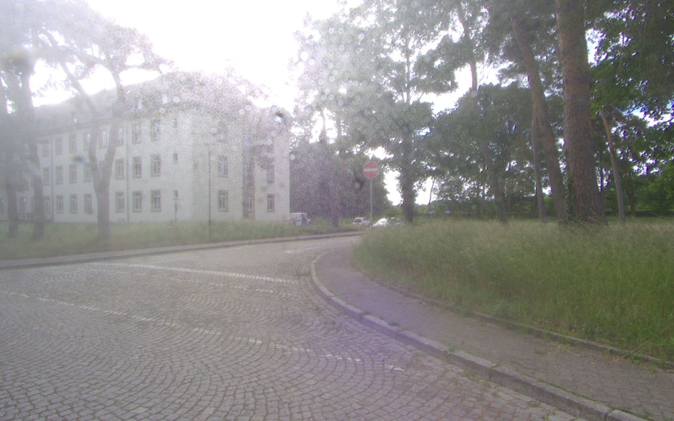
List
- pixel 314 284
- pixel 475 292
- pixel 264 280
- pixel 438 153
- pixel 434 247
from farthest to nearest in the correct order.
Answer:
1. pixel 438 153
2. pixel 264 280
3. pixel 314 284
4. pixel 434 247
5. pixel 475 292

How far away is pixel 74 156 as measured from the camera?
4778 centimetres

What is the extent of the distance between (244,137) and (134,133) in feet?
37.8

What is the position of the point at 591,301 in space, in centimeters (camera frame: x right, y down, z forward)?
(324, 111, 519)

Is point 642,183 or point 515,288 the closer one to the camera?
point 515,288

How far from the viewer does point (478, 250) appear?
685 centimetres

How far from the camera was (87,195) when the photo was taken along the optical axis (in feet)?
153

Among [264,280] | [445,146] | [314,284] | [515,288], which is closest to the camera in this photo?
[515,288]

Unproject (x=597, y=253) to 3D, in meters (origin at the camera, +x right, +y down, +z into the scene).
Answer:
(3.77, 0.60, 5.91)

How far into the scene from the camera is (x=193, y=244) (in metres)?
20.9

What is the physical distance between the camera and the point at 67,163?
159 feet

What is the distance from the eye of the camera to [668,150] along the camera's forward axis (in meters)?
14.2

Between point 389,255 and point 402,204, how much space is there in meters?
10.1

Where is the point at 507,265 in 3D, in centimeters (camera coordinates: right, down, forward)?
(265, 82, 632)

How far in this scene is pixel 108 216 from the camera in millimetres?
19010

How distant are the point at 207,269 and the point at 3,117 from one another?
42.1 feet

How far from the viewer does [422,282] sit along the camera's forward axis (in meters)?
7.73

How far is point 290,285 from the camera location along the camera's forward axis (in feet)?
31.1

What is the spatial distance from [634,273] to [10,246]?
21.1 meters

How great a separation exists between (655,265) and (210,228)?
2161 cm

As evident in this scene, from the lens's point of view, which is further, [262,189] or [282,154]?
[282,154]

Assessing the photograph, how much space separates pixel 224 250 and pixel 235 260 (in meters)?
4.92
